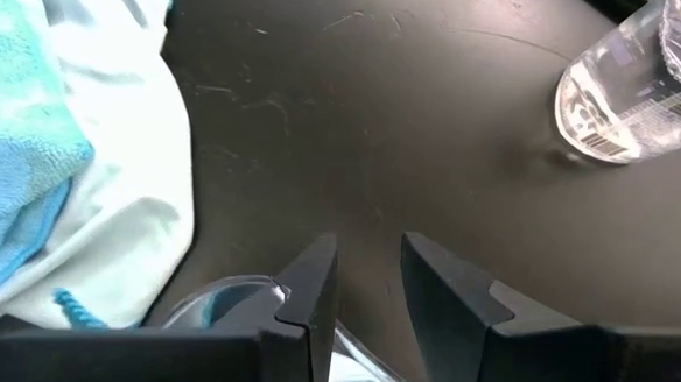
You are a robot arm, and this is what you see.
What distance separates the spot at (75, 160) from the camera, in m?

0.181 m

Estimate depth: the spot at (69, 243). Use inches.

7.5 in

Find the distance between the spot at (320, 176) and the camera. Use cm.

24.0 cm

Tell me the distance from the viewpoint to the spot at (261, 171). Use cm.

23.6 cm

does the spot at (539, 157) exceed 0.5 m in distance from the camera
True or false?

False

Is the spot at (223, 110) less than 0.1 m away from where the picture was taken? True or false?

False

